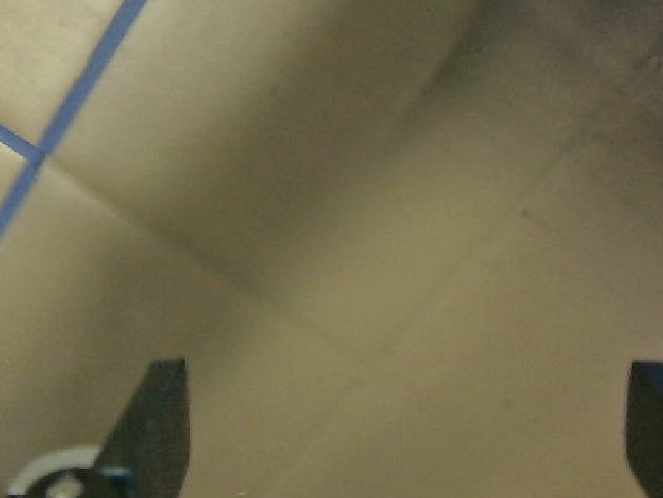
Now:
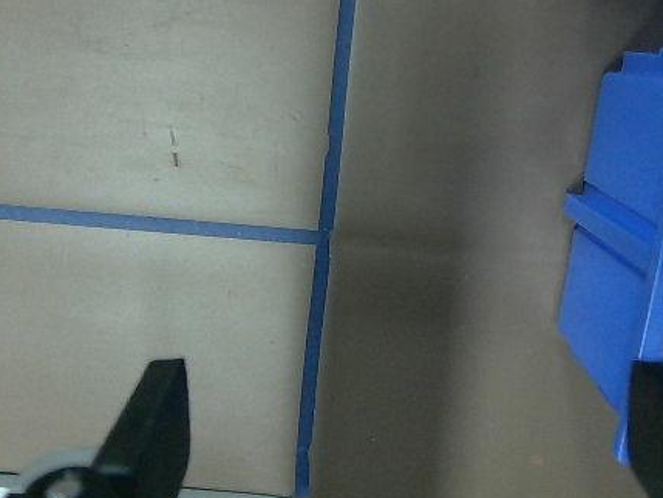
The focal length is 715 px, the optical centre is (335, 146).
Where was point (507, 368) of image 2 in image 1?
[301, 404]
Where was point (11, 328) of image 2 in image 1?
out of view
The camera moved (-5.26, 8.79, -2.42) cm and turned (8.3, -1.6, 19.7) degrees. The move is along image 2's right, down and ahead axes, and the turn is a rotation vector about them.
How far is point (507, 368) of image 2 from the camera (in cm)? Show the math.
Match in image 1: (301, 404)
Lens distortion: small
Corrected for the turn = (301, 404) rotated by (-8.3, 1.6, -19.7) degrees = (432, 519)
Disparity in y = 519 − 368 = 151 px
Pixels from centre = 519 − 146 = 373 px
Depth = (focal length × move down − pixels from centre × move ahead) ÷ disparity = (715 × 8.79 − 373 × (-2.42)) ÷ 151 = (6284.85 − (-902.66)) ÷ 151 = 7187.51 ÷ 151 = 47.6 cm
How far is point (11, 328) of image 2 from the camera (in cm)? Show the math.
Match in image 1: out of view, so can't triangulate
Depth ≈ 46.6 cm
